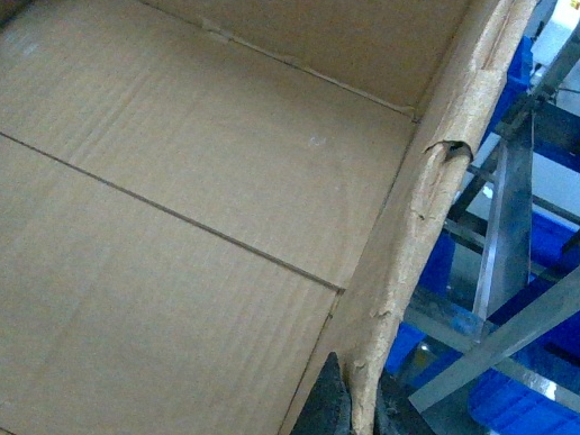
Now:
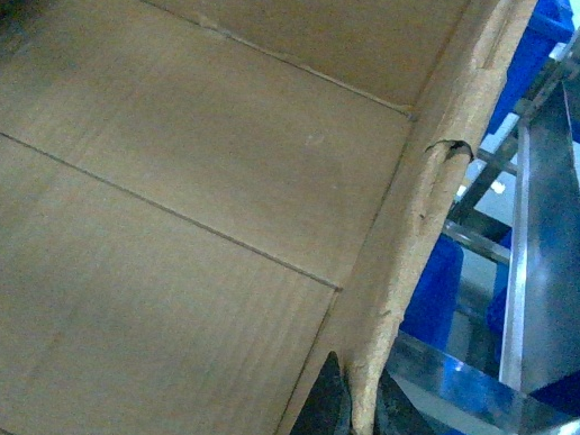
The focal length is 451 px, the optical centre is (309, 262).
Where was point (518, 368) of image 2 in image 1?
[485, 309]
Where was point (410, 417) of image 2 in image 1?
on the gripper
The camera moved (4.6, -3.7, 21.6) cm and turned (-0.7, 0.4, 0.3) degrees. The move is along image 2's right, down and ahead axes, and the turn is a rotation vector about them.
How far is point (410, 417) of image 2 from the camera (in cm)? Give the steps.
Same point in image 1: it moves with the camera, so can't triangulate
Depth by eye: about 7.6 cm
